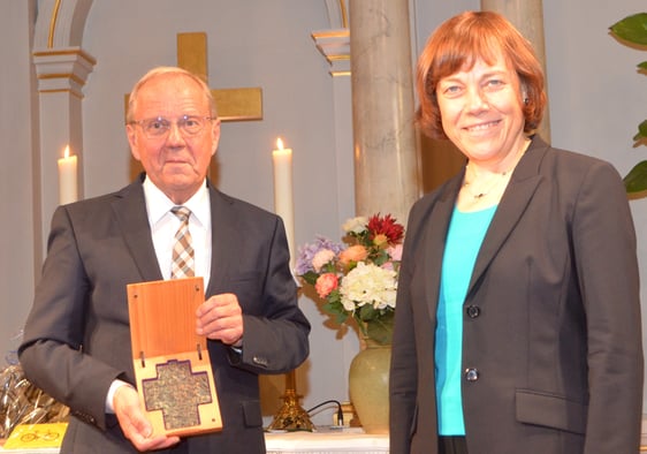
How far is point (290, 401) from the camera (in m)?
4.12
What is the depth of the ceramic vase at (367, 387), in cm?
386.5
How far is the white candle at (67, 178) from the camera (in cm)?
399.0
